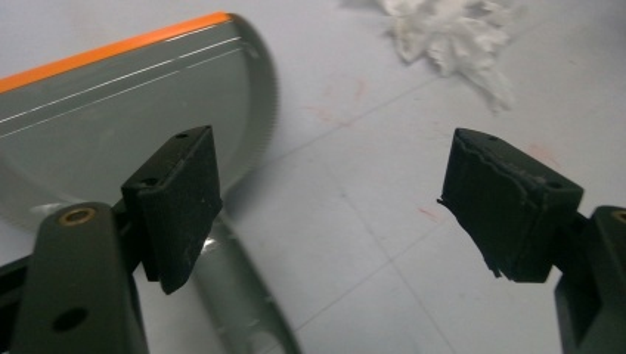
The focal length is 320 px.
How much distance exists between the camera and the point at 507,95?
256mm

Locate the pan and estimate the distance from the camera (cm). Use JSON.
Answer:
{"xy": [126, 111], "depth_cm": 20.3}

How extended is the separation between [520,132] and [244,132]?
0.678 feet

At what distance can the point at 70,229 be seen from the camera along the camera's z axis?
2.57 inches

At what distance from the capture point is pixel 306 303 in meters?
0.175

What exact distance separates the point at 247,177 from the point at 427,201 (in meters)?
0.117

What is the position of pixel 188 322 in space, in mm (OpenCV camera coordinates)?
(-64, 74, 163)

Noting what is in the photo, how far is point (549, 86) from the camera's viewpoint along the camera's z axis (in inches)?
10.51

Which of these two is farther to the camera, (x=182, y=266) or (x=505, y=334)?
(x=505, y=334)

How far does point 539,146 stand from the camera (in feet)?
0.791

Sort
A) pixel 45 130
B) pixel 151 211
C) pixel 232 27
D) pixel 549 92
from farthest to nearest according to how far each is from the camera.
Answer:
pixel 549 92
pixel 232 27
pixel 45 130
pixel 151 211

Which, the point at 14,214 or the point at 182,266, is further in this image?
the point at 14,214

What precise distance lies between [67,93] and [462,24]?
0.930 feet

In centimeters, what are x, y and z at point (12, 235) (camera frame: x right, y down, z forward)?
(-15.7, 3.0, 16.6)

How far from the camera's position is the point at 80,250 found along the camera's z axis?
0.060m

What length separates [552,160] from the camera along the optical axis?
0.780ft

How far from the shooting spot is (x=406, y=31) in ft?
0.873

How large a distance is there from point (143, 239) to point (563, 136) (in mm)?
295
